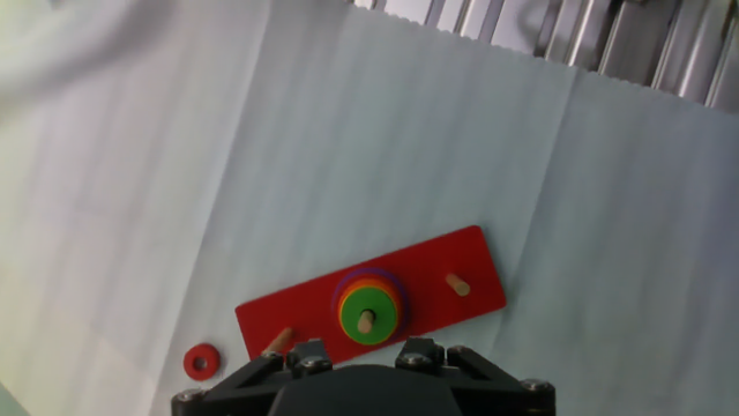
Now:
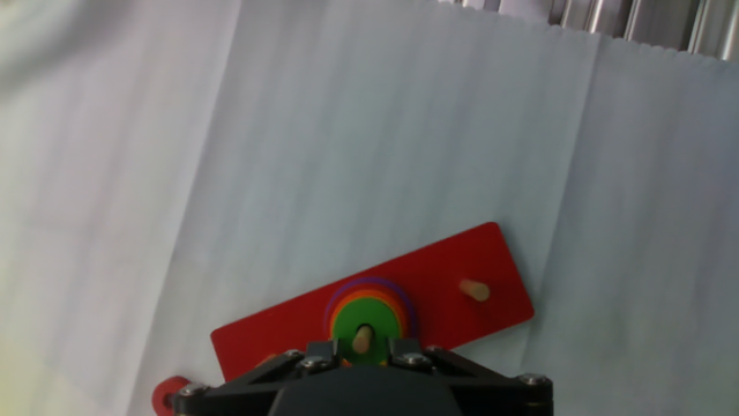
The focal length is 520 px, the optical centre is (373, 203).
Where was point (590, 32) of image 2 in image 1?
[569, 65]
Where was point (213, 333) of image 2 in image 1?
[237, 308]
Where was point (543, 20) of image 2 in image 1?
[529, 52]
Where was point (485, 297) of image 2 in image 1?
[466, 293]
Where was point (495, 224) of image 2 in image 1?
[478, 227]
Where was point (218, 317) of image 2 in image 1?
[241, 294]
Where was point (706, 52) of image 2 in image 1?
[666, 87]
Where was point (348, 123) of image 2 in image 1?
[357, 133]
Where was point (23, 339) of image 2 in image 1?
[71, 307]
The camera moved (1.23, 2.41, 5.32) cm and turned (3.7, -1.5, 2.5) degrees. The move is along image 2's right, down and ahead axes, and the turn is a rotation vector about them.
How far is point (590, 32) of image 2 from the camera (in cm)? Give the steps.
Same point in image 1: (569, 65)
Lens distortion: small
Corrected for the turn = (569, 65) rotated by (-3.7, 1.5, -2.5) degrees = (576, 91)
Shift in y = 91 − 32 = 59 px
Pixels from centre = 91 − 203 = -112 px
Depth = (focal length × move down − pixels from centre × move ahead) / shift = (520 × 2.41 − (-112) × 5.32) / 59 = (1253.2 − (-595.84)) / 59 = 1849.04 / 59 = 31.3 cm
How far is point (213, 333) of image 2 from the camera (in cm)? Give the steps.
Same point in image 1: (237, 308)
Lens distortion: small
Corrected for the turn = (237, 308) rotated by (-3.7, 1.5, -2.5) degrees = (255, 348)
Shift in x = 255 − 213 = 42 px
Pixels from centre = 255 − 373 = -118 px
Depth = (focal length × move right − pixels from centre × move ahead) / shift = (520 × 1.23 − (-118) × 5.32) / 42 = (639.6 − (-627.76)) / 42 = 1267.36 / 42 = 30.2 cm
